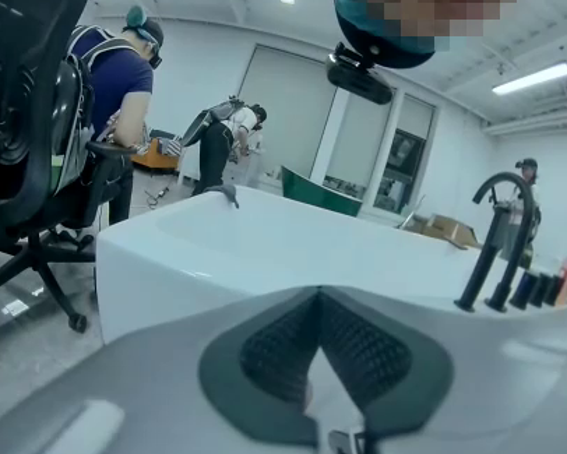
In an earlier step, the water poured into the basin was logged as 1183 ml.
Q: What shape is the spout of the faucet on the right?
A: Curved, like a hook
Q: Measure the straight-line distance from the spot at (263, 187) to the black faucet at (493, 235). Answer in meters.
A: 3.03 meters
Q: The spot at (256, 91) or the black faucet at (493, 235), which one's closer?
A: The black faucet at (493, 235)
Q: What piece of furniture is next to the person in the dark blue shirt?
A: An office chair
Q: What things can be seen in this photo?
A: A white tub, a black faucet, an office chair, a green tub-like object, some cardboard boxes, windows, three people and parts of a gripper.
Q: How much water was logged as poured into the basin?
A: 1183 ml
Q: If you measured from the camera, would the spot at (492, 252) or the spot at (263, 187) be closer?
A: The spot at (492, 252)
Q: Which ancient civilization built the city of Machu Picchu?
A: The Inca
